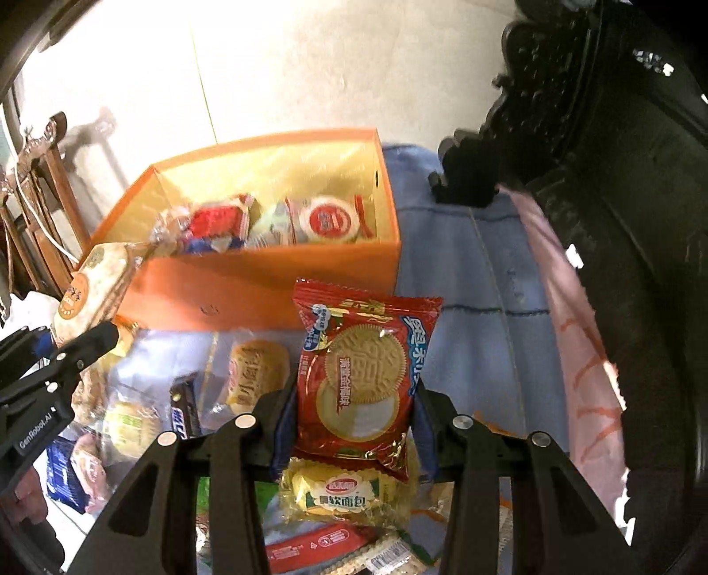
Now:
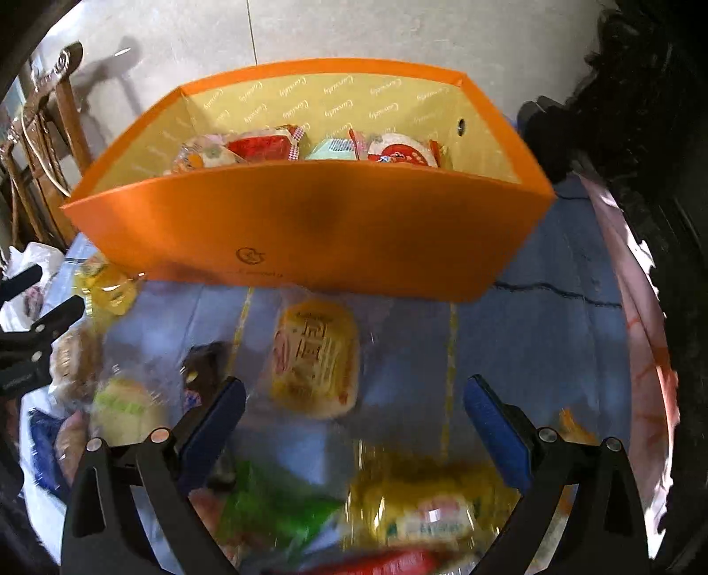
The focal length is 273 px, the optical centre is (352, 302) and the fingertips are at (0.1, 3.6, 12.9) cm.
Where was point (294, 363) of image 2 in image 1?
[240, 382]
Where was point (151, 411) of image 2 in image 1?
[148, 423]
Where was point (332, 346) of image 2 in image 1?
[265, 369]
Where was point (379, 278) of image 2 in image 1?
[299, 318]
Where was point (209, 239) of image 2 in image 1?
[180, 300]
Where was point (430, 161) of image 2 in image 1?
[352, 214]
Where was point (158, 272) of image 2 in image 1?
[147, 322]
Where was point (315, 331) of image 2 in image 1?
[253, 359]
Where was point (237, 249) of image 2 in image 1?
[201, 306]
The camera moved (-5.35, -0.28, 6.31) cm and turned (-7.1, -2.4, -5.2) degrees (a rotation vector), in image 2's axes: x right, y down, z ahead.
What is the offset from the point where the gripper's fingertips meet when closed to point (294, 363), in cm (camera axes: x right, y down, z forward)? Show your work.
Match in image 1: (240, 382)
Lens distortion: too large to triangulate
Depth ≈ 14.4 cm
Right of the camera ≈ -3.2 cm
Down from the camera ≈ 3.3 cm
Offset = (right, down, depth) − fingertips = (-3.2, 3.3, 14.4) − (0.1, 3.6, 12.9) = (-3.3, -0.3, 1.5) cm
Would the fingertips close on that exact spot? no
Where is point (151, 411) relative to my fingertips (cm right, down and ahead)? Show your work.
Match in image 1: (148, 423)
Lens distortion: too large to triangulate
Depth ≈ 13.6 cm
Right of the camera ≈ -13.6 cm
Down from the camera ≈ 7.3 cm
Offset = (right, down, depth) − fingertips = (-13.6, 7.3, 13.6) − (0.1, 3.6, 12.9) = (-13.7, 3.7, 0.7) cm
Would the fingertips close on that exact spot? no
